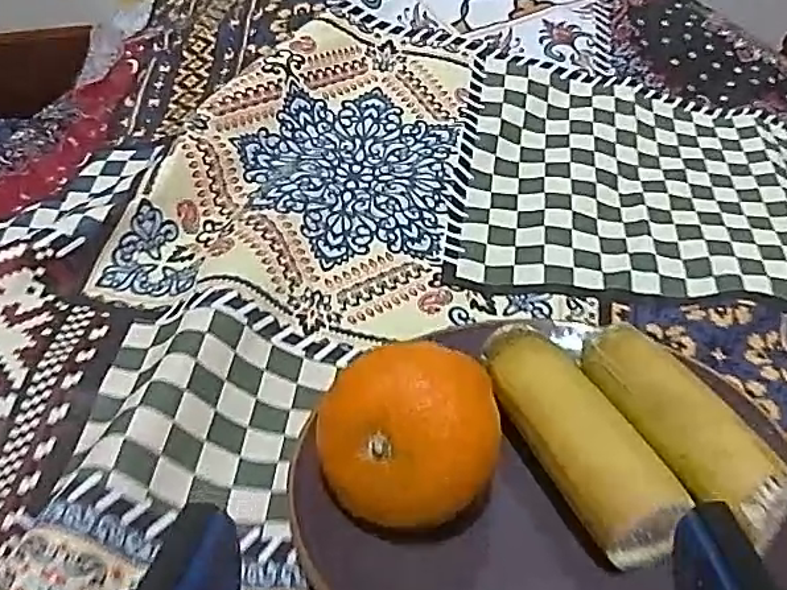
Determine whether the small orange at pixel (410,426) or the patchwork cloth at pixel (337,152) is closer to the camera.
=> Measured from the camera, the closer of the small orange at pixel (410,426) and the patchwork cloth at pixel (337,152) is the small orange.
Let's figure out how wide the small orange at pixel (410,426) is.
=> The real width of the small orange at pixel (410,426) is roughly 0.062 m.
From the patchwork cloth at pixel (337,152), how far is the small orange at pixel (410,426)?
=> The distance separating the patchwork cloth at pixel (337,152) and the small orange at pixel (410,426) is roughly 0.230 m.
